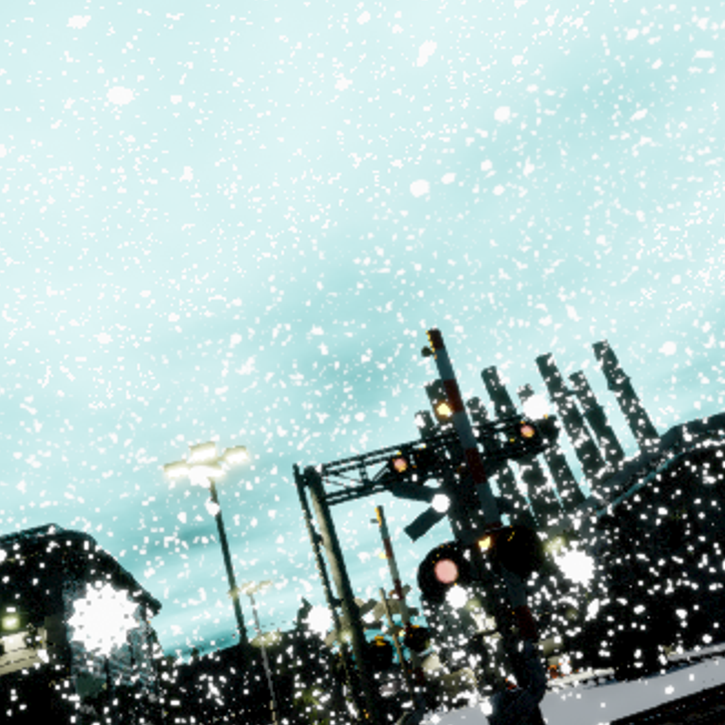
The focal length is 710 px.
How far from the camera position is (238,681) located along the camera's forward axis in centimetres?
7214

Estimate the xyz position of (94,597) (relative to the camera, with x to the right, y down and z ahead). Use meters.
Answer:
(-0.72, 0.64, 1.88)

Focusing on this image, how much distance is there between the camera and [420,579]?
429 inches

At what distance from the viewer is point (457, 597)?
324 centimetres

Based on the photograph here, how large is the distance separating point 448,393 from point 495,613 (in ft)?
11.8

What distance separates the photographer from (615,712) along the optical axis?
2364 centimetres

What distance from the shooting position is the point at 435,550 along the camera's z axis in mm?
10650

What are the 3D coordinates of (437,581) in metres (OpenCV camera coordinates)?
(1.09, 3.26, 10.43)

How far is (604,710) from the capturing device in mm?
25557

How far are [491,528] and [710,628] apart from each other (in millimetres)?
37761

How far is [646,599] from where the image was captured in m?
34.5

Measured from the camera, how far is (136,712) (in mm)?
46003

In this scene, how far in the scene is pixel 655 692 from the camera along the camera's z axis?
26.0 m

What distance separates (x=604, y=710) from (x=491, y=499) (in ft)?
61.6

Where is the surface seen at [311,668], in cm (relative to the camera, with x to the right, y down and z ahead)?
(-555, 3288, 7544)
